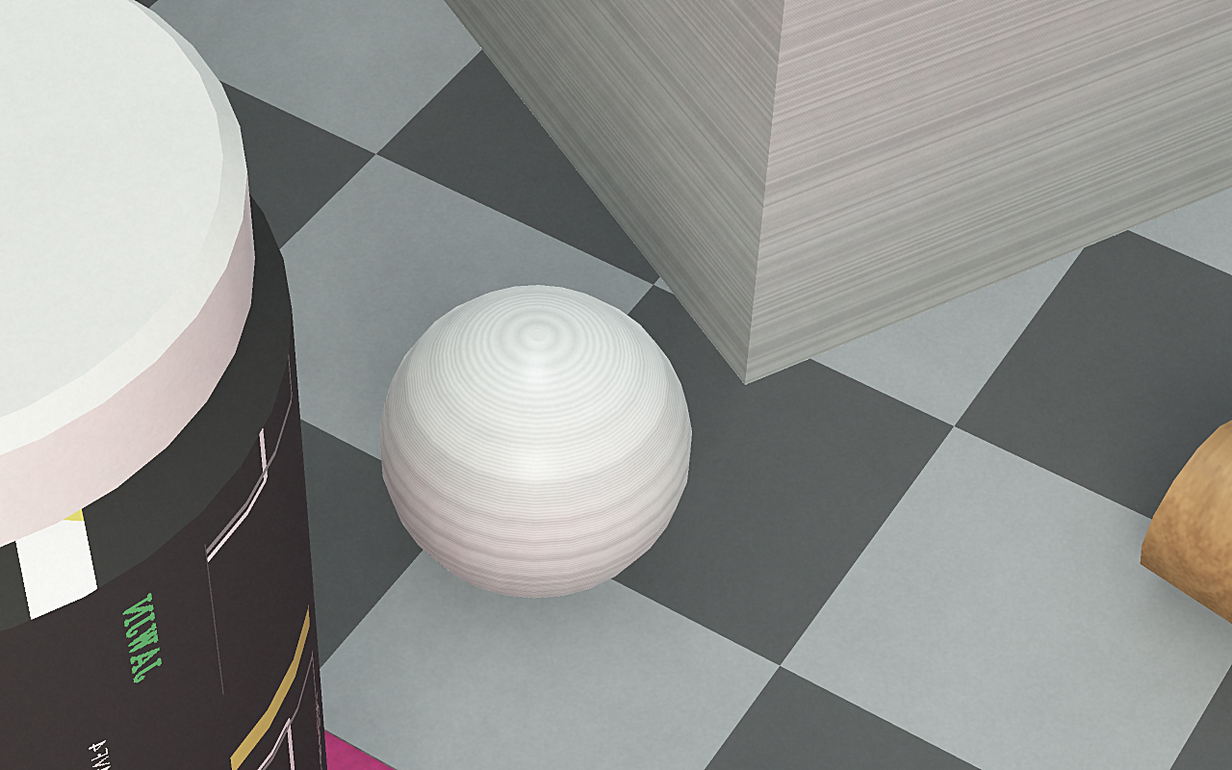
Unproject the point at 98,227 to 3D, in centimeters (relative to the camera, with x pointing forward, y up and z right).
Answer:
(23.9, 1.4, -4.5)

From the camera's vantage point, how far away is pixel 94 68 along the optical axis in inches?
9.96

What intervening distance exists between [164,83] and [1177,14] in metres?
0.202

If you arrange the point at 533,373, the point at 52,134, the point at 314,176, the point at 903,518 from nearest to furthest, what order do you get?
the point at 52,134 → the point at 533,373 → the point at 903,518 → the point at 314,176

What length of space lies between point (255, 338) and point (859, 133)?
153mm

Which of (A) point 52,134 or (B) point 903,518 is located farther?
(B) point 903,518

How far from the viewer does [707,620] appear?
38.8cm

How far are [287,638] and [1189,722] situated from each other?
0.152m

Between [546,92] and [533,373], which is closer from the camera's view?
[533,373]

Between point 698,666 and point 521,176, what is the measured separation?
0.328 ft

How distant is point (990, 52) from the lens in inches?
15.42

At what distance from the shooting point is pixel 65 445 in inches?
9.00

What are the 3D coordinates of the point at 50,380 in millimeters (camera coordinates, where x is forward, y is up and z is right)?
(228, 0, -46)

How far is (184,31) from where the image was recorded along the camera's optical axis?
0.466 meters

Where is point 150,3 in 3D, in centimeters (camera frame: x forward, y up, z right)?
(47.1, 6.5, -7.9)

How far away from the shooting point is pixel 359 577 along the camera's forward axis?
391 millimetres

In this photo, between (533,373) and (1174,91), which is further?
(1174,91)

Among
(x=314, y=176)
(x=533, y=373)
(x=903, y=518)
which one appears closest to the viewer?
(x=533, y=373)

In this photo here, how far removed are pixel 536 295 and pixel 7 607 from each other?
14.6cm

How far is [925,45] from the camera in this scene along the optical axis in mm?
383

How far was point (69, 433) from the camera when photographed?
8.98 inches

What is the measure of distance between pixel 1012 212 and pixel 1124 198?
2.4 centimetres

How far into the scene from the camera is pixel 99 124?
0.248 meters
